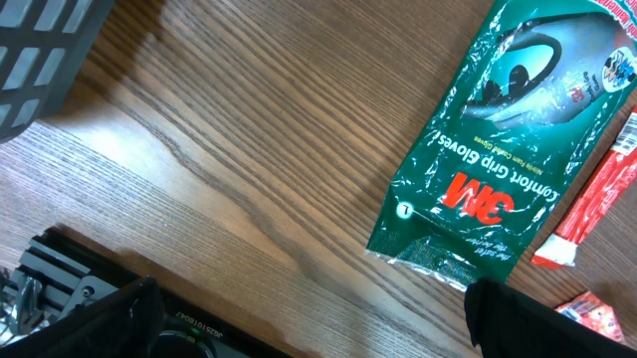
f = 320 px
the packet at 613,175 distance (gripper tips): 12.0 inches
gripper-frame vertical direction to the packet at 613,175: down
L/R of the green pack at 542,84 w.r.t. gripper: right
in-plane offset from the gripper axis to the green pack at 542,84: right: 6.5 inches; up: 1.3 inches
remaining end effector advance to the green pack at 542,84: 6.8 inches
